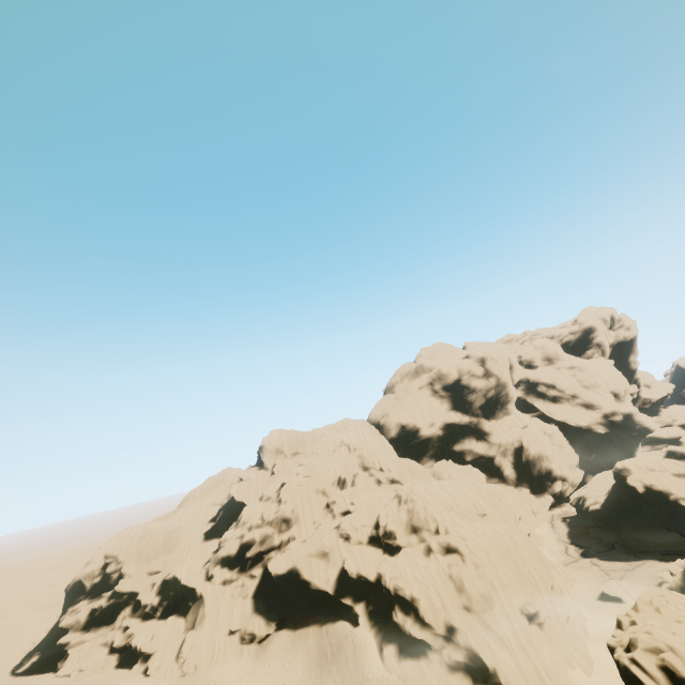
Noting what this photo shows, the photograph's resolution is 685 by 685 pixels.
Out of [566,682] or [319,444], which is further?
[319,444]

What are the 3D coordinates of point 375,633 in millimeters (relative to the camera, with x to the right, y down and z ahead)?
(3264, 29059, 34250)

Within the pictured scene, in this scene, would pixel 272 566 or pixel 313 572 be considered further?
pixel 272 566

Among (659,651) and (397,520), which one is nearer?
(659,651)

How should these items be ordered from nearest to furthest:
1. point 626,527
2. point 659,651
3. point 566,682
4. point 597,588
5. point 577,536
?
point 659,651
point 566,682
point 597,588
point 626,527
point 577,536

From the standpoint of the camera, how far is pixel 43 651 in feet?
177

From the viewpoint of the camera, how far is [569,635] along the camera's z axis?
2991 centimetres

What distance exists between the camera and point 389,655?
103ft

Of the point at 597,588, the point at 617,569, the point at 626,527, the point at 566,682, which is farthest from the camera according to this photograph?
the point at 626,527

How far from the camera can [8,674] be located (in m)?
54.5

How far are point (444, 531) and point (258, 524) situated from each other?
28425 mm

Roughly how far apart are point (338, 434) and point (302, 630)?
37199 mm

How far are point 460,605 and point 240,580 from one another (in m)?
32.2

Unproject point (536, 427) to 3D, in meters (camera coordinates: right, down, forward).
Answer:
(45.27, 19.83, 79.81)

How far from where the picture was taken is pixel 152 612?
163 ft

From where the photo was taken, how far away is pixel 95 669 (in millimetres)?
46469

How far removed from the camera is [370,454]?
64.3 meters

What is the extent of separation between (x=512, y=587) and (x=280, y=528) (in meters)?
31.6

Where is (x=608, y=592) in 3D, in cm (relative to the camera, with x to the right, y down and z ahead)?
(3048, 2864, 3925)

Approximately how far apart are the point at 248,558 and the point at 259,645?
10.7 m

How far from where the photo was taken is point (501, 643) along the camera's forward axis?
27375 millimetres

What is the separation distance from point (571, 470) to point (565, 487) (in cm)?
679

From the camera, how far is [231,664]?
3838 cm
